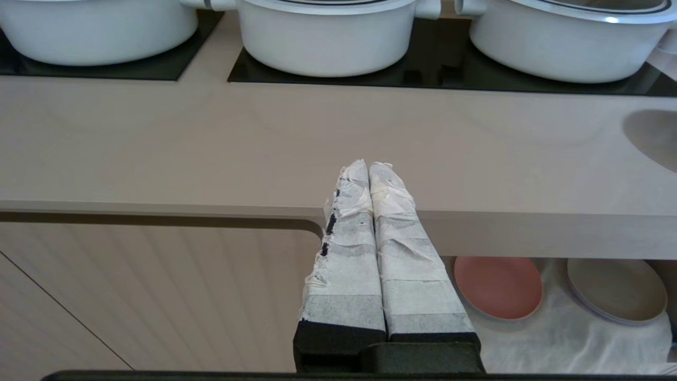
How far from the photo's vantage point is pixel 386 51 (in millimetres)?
574

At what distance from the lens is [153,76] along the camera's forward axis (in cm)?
55.9

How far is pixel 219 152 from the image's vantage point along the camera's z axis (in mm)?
438

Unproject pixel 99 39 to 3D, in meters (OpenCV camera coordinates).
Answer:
(-0.383, -0.248, 0.539)

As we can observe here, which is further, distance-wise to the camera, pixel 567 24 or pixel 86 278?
pixel 567 24

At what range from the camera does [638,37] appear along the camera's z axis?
0.535 m

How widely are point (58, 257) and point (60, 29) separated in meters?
0.348

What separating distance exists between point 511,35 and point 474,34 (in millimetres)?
97

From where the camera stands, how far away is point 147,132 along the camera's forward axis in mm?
461

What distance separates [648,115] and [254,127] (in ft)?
1.985

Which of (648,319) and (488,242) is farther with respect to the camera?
(648,319)

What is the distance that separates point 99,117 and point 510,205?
1.825ft

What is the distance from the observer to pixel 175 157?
0.429 m

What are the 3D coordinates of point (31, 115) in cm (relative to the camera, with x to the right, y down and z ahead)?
(-43.8, -11.4, 48.0)

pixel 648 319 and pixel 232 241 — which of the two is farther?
pixel 648 319

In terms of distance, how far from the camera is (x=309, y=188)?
397 mm

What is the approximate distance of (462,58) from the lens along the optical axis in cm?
64.9
